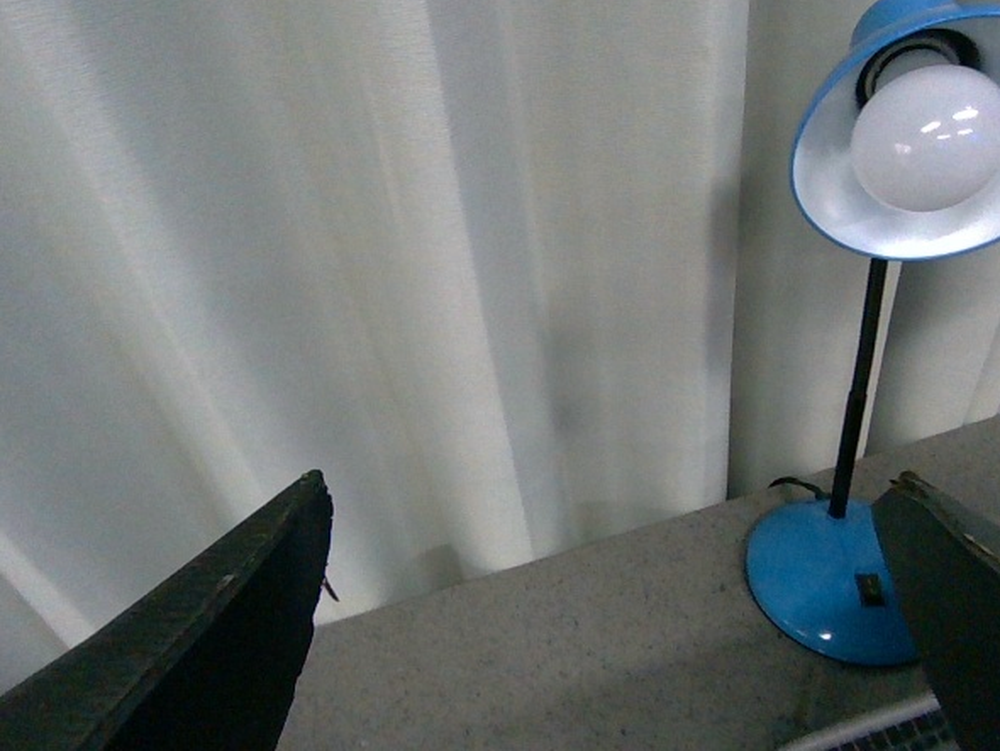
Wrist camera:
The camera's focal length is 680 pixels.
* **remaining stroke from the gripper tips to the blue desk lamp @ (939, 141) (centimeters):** 20.2
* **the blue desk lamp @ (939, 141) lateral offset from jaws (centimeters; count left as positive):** -15.4
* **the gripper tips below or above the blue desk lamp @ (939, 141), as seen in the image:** below
